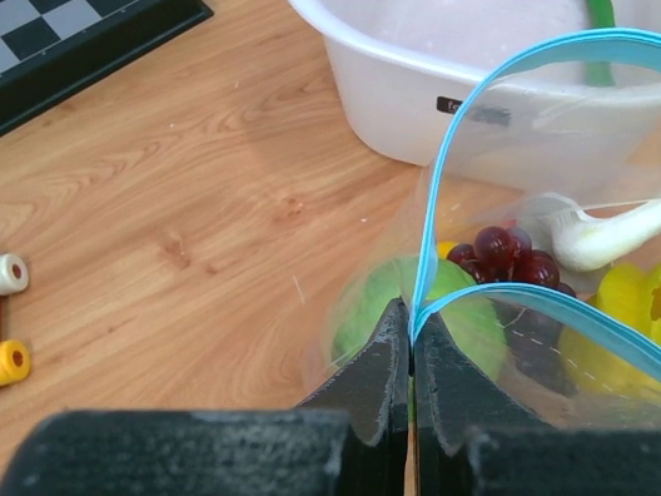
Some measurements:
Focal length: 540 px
The surface at (115, 274) to the surface at (267, 396), how far? [centimetres] 14.6 cm
For this photo, is the surface at (99, 383) or the surface at (253, 20) closer to the camera? the surface at (99, 383)
Who's closer to the camera, the surface at (339, 8) or the surface at (64, 20)? the surface at (339, 8)
Looking at this photo, what's the depth of the surface at (163, 292)? [centimetres] 40.5 cm
From the camera, how far is the surface at (267, 396)? [centimetres] 36.3 cm
What's the camera's distance to the surface at (115, 274)? [centimetres] 41.6 cm
What's the 3D distance the surface at (163, 292) to the surface at (64, 20)? [centimetres] 25.2 cm
